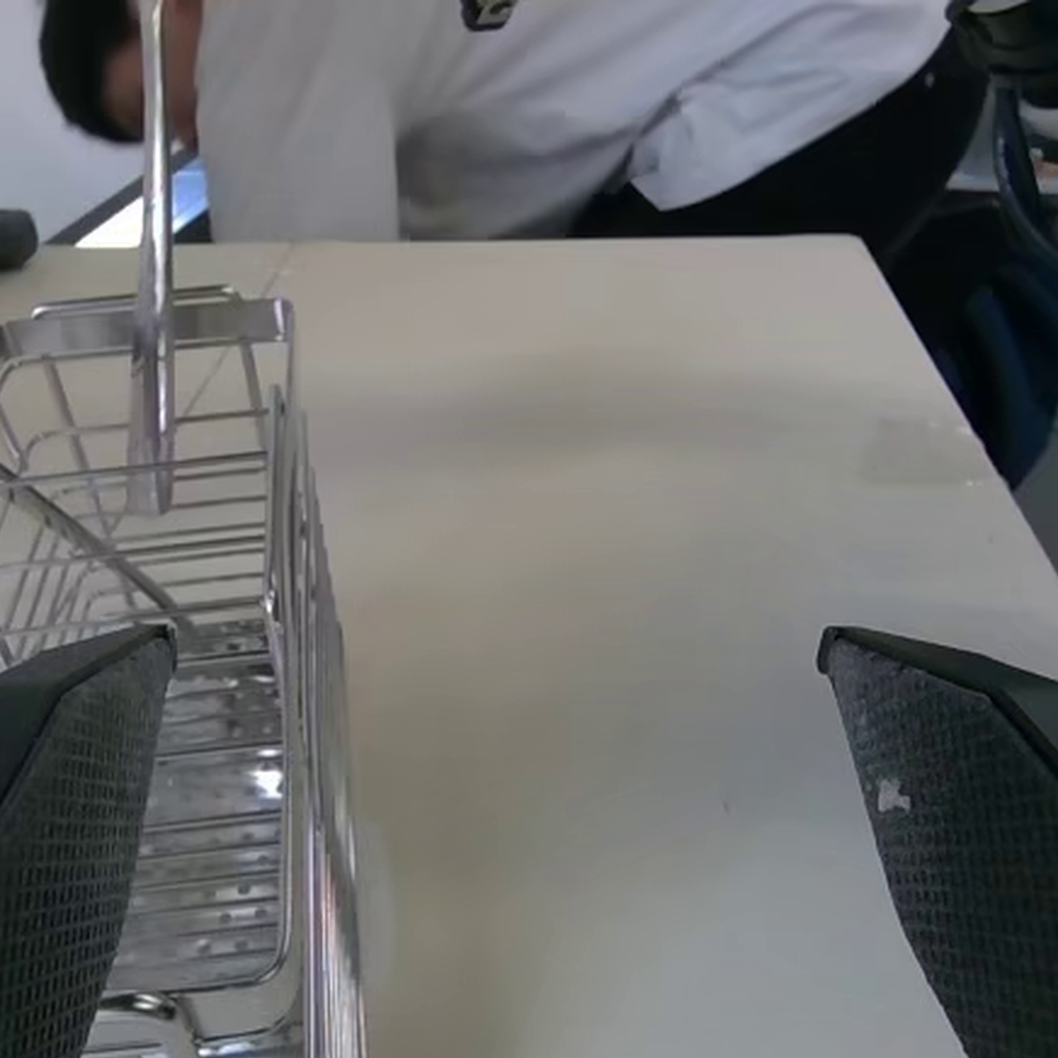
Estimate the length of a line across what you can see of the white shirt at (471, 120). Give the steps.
True span ≈ 50.6 cm
Edge pixels: (197, 120), (845, 120)
Span in the image = 845 − 197 = 648 px
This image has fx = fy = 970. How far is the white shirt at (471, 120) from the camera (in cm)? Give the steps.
Depth = focal length × true span / span in the image = 970 × 50.6 / 648 = 75.7 cm
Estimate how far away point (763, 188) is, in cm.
77.3
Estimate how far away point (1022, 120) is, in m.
0.291
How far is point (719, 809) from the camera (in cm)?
28.7
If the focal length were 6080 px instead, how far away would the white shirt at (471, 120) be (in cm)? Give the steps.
Depth = focal length × true span / span in the image = 6080 × 50.6 / 648 = 474.8 cm
